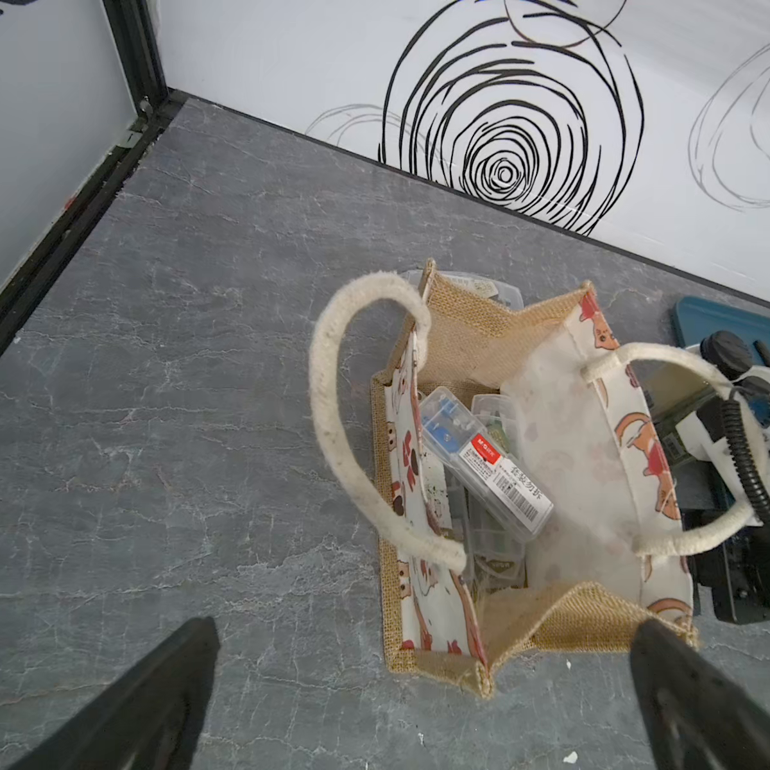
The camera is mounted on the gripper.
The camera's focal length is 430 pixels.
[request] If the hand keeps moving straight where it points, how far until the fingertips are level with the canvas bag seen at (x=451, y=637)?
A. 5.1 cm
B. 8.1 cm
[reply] B
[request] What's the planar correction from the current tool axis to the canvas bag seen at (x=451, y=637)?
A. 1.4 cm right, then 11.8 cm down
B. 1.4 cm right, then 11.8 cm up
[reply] A
